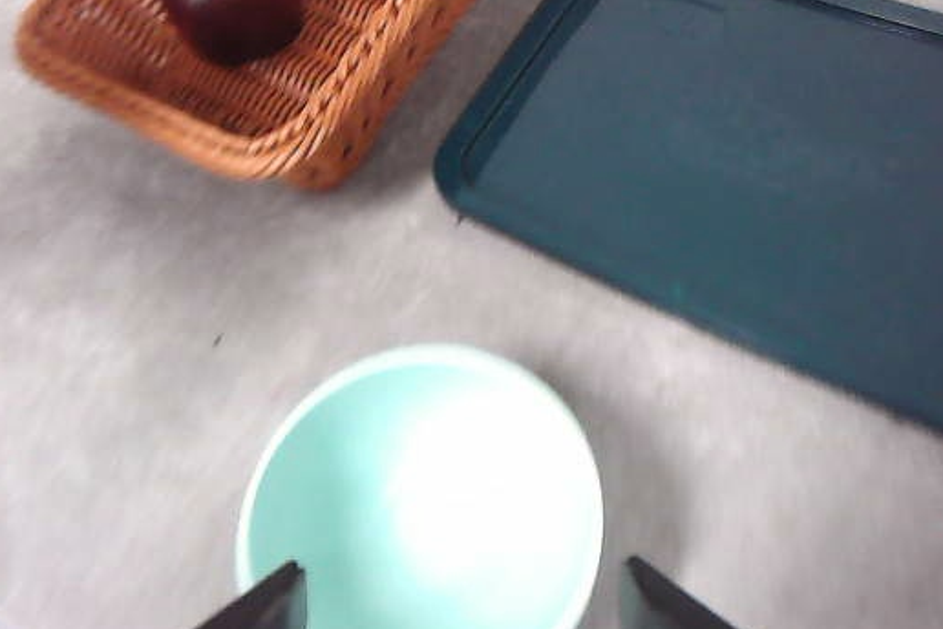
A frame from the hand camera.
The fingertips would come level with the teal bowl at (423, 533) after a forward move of 17.1 cm.
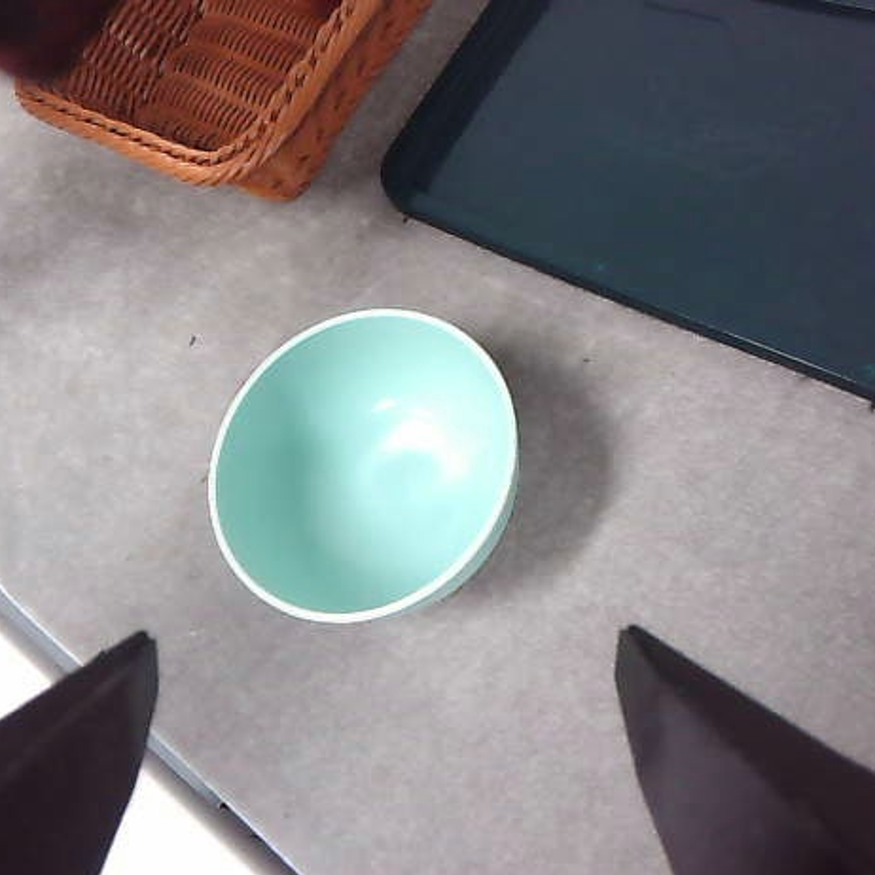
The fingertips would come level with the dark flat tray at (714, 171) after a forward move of 26.5 cm.
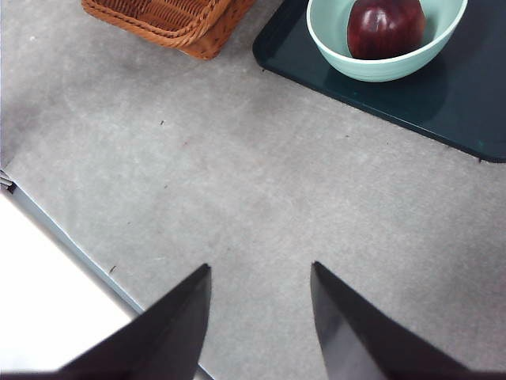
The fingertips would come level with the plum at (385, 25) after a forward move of 19.8 cm.
